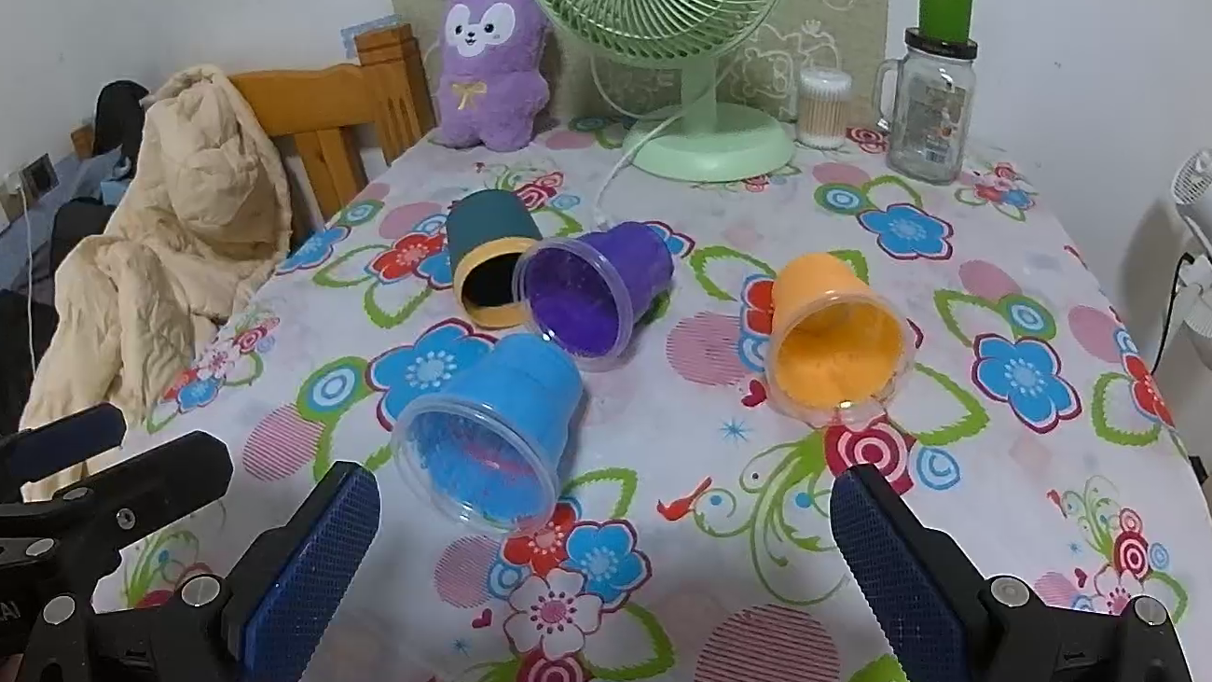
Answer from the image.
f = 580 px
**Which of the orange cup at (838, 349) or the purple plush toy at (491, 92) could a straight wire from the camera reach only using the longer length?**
the purple plush toy

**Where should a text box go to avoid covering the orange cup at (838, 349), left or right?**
left

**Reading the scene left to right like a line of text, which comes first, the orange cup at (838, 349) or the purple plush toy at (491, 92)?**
the purple plush toy

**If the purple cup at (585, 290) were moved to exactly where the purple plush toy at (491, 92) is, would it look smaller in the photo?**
yes

